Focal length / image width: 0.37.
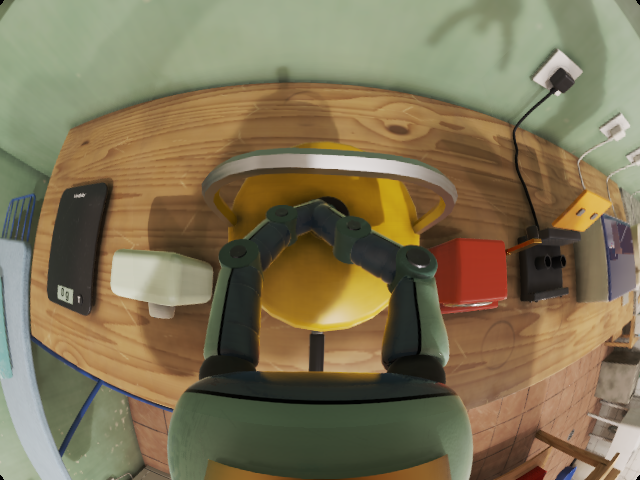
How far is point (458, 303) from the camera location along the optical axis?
0.636ft

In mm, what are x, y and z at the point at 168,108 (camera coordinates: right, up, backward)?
(-272, 236, -324)

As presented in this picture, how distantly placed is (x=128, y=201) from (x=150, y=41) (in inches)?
10.17

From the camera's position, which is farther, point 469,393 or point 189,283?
point 469,393

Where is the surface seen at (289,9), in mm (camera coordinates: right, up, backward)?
(-39, 296, -203)

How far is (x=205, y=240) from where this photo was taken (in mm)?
279

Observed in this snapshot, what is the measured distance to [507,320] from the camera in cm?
26.9

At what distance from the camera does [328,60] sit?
0.967 ft

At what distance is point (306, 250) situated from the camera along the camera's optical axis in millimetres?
98

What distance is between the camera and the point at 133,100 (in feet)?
1.05

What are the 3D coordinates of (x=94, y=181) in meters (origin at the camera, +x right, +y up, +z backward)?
(-0.417, 0.108, -0.292)

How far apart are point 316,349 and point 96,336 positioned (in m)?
0.37

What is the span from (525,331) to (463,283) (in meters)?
0.24

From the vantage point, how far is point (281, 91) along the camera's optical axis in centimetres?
33.2

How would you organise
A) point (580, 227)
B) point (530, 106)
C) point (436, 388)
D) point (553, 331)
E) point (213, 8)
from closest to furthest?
point (436, 388), point (213, 8), point (580, 227), point (553, 331), point (530, 106)

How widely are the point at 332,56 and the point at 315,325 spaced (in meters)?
0.37

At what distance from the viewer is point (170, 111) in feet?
1.06

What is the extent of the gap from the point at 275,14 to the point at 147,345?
47.6cm

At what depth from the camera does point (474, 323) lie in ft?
0.88

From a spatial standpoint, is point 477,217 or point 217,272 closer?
point 217,272

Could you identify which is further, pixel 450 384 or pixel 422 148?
pixel 422 148

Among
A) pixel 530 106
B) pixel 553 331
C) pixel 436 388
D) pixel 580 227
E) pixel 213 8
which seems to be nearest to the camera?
pixel 436 388

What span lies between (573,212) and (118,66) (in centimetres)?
73.8
